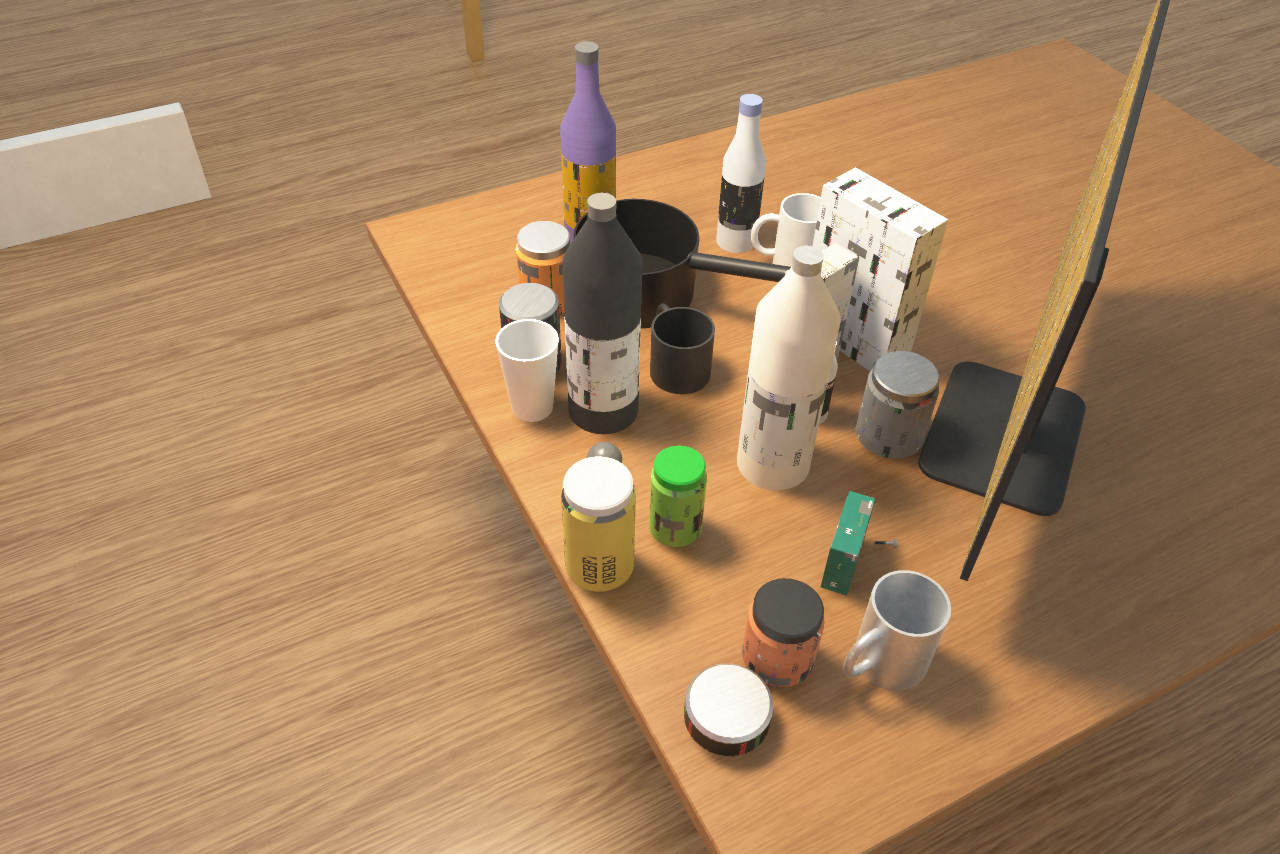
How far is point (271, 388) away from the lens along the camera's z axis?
2.348 meters

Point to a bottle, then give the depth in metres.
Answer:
(788, 375), 1.099 metres

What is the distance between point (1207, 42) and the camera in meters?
3.576

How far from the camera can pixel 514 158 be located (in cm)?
300.4

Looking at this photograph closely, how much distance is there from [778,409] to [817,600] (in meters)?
0.224

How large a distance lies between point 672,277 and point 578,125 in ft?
0.788

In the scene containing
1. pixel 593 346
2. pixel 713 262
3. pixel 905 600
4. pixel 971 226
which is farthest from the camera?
pixel 971 226

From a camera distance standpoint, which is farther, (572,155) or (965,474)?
(572,155)

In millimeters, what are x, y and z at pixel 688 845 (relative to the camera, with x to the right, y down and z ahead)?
(77, 665, 1666)

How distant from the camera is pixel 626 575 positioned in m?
1.128

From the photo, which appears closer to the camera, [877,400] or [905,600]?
[905,600]

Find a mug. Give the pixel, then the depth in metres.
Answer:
(681, 362), 1.300 metres

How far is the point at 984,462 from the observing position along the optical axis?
4.126 ft

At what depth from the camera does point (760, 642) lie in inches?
39.81

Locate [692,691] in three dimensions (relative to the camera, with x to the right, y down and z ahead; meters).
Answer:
(0.051, 0.256, 1.013)

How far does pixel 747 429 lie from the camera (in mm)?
1195

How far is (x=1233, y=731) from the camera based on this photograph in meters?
1.820

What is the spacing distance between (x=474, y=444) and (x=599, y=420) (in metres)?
1.020

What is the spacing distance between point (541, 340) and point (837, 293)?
36.5 centimetres
